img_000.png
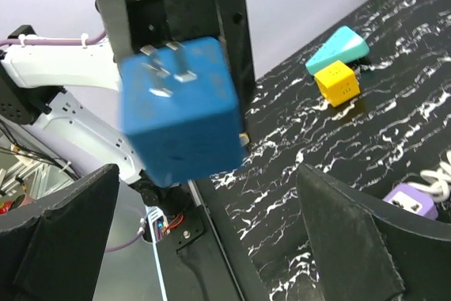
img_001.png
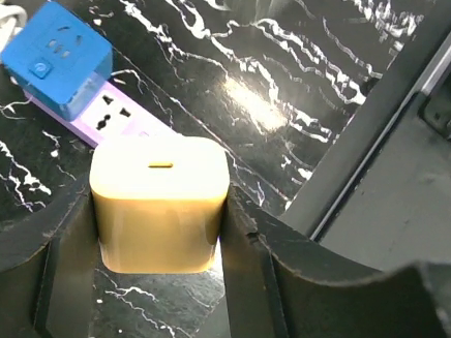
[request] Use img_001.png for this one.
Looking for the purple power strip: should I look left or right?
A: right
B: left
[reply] B
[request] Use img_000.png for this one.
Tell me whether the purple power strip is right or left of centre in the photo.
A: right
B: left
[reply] A
